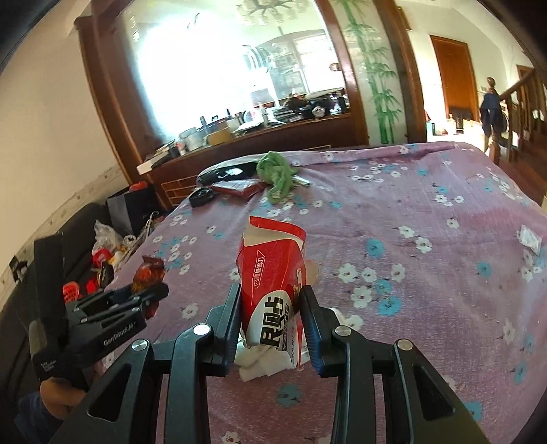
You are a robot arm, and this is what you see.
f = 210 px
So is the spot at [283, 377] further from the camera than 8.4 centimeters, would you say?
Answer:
yes
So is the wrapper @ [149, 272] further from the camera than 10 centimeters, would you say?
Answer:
yes
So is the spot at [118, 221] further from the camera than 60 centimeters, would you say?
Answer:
yes
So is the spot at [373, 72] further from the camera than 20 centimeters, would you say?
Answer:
yes
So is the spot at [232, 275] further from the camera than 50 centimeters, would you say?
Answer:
no
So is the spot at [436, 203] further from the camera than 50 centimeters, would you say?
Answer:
no
